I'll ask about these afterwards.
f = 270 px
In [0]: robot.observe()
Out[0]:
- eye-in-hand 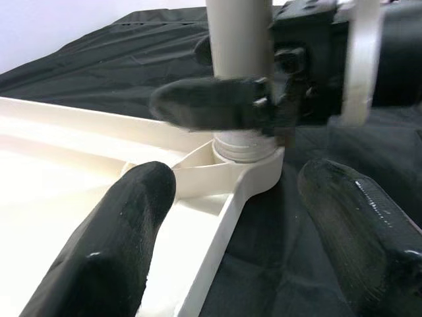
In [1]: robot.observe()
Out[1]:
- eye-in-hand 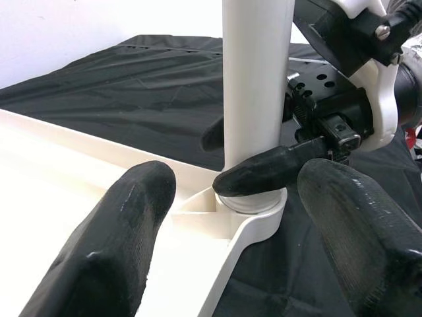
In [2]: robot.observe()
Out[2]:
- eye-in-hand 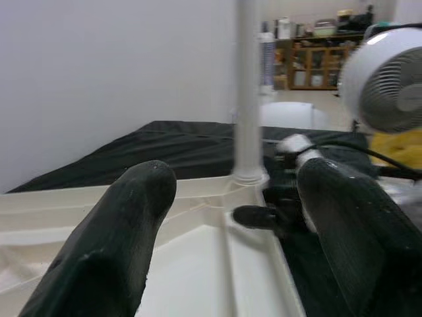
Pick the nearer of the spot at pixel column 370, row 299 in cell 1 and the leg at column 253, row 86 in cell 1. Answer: spot at pixel column 370, row 299 in cell 1
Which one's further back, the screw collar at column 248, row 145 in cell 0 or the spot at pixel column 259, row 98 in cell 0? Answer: screw collar at column 248, row 145 in cell 0
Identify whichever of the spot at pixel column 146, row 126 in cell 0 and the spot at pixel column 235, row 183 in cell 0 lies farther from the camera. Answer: spot at pixel column 146, row 126 in cell 0
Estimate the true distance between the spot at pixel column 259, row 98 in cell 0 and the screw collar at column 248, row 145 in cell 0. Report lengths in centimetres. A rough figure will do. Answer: 5
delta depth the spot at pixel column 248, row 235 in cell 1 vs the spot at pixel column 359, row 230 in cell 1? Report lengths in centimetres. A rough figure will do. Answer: 12
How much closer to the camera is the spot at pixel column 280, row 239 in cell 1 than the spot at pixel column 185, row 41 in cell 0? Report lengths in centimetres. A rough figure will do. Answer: 26
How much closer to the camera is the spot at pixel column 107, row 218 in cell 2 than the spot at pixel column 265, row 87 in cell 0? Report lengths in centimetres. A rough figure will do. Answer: 6
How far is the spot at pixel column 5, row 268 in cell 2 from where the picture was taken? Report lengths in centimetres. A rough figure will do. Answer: 30
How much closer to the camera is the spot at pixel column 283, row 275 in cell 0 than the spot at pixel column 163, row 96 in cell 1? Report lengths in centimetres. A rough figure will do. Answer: 24
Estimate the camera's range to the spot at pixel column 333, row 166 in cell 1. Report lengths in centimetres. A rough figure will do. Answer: 8
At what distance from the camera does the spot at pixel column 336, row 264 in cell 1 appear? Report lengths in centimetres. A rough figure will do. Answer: 8
